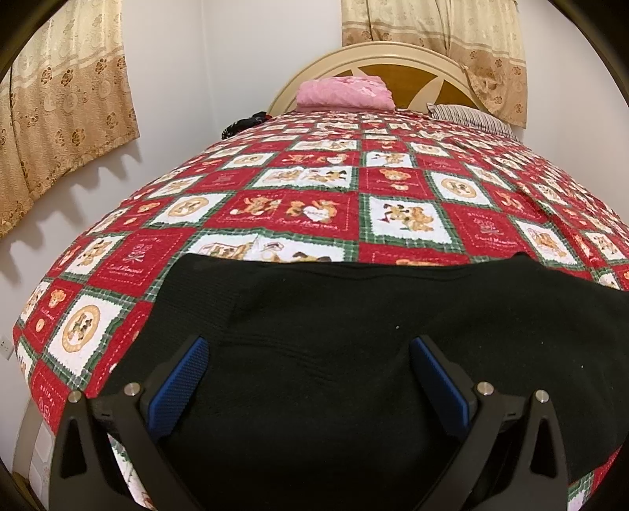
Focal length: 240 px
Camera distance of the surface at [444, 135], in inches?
The surface at [444, 135] sits 21.9 inches from the camera.
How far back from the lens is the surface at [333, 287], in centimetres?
Along the camera's viewing axis, the surface at [333, 287] is 13.0 centimetres out.
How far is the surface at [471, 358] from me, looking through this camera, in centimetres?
In camera coordinates, the surface at [471, 358] has a depth of 9.5 centimetres.
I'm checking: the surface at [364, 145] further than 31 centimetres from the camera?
Yes
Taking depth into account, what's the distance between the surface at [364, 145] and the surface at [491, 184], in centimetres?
The surface at [491, 184] lies at a distance from the surface at [364, 145] of about 24.5 centimetres.
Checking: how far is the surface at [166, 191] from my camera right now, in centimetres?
The distance from the camera to the surface at [166, 191] is 32.6 centimetres.
